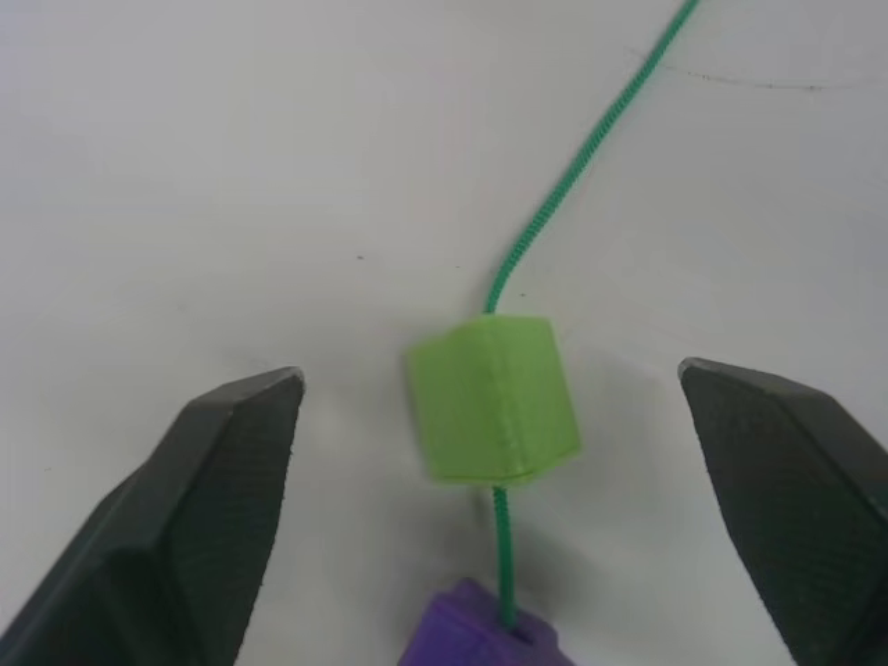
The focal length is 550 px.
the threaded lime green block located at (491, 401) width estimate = 2.8 cm.
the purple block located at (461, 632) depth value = 8.8 cm.
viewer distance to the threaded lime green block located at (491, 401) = 9.0 cm.
